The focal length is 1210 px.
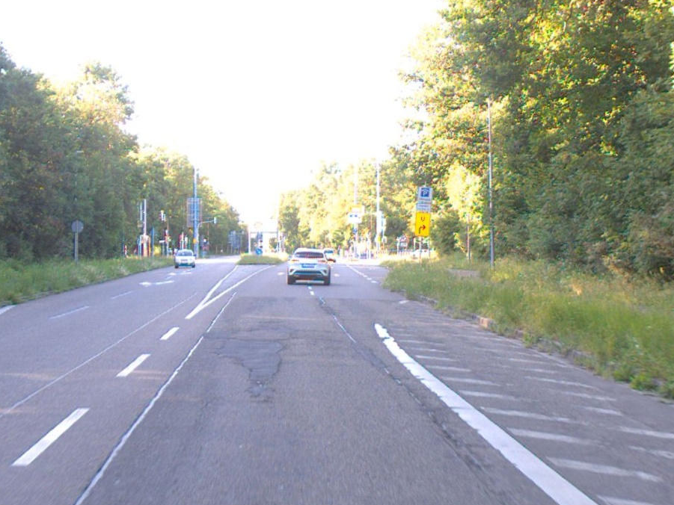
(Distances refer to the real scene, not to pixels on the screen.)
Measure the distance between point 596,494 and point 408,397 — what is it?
5.16 metres

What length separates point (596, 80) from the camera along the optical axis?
35.8 meters

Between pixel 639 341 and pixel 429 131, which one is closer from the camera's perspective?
pixel 639 341

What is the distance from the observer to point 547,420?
37.8 feet

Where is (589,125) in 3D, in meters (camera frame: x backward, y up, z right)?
(-36.09, 3.62, 7.57)

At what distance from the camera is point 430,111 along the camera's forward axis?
67.9m

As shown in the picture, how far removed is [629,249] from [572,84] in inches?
209

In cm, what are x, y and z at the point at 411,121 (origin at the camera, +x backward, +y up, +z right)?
(-6989, 727, 433)

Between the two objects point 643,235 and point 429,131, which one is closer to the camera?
point 643,235

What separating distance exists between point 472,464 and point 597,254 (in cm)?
3046

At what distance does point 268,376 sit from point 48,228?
64308 millimetres

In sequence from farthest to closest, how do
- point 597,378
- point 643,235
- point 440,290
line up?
1. point 440,290
2. point 643,235
3. point 597,378

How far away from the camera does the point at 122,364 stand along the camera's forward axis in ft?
53.6

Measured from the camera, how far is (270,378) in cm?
1510

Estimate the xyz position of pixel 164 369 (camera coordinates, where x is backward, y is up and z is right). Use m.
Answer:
(-15.70, -1.45, -2.24)

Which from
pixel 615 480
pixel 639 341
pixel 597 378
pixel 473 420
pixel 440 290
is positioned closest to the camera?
pixel 615 480

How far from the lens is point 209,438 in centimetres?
1011

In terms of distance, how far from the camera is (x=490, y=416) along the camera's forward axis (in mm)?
11797

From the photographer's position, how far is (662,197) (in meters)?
30.0

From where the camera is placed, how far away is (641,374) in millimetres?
15054

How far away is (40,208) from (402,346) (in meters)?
58.4

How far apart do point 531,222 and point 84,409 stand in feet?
127

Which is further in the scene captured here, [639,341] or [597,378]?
[597,378]
